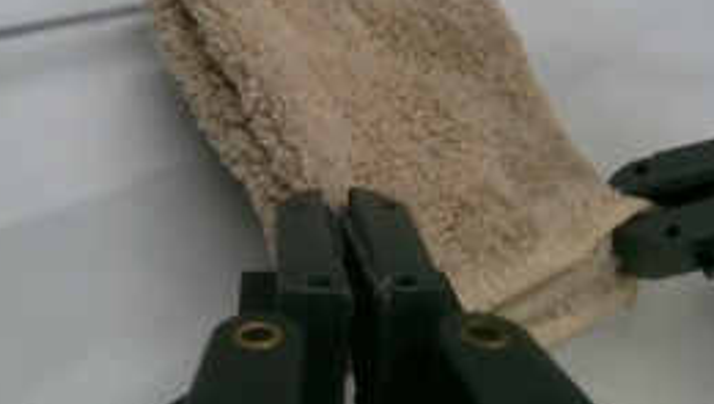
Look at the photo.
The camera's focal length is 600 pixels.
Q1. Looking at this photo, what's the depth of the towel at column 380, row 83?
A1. 173 mm

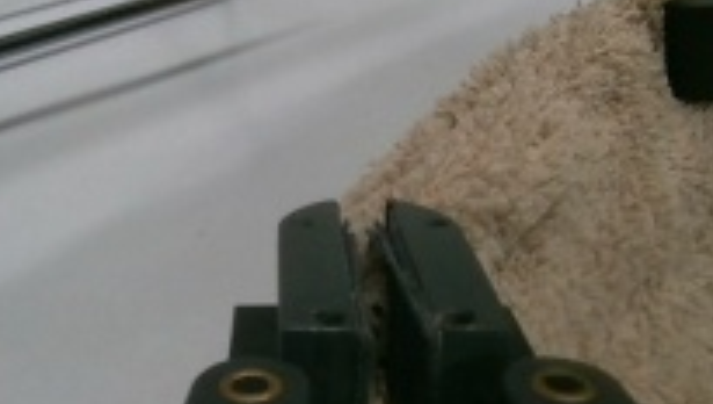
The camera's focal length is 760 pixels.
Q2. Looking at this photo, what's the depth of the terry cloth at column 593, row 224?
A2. 148 mm

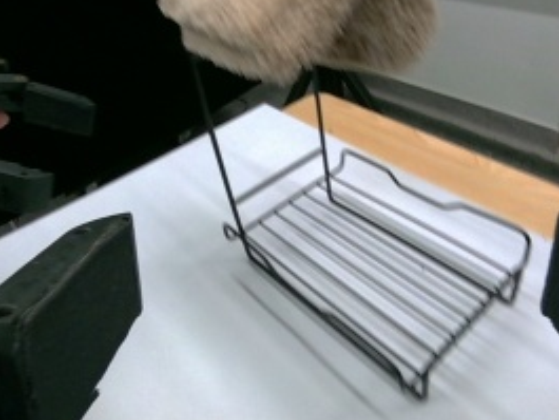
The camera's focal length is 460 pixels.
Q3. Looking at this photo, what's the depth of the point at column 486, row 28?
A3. 1379 mm

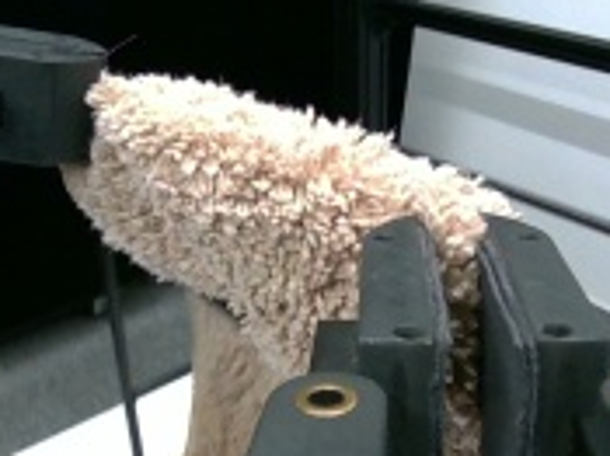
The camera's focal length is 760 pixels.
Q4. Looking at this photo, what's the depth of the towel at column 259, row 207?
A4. 138 mm

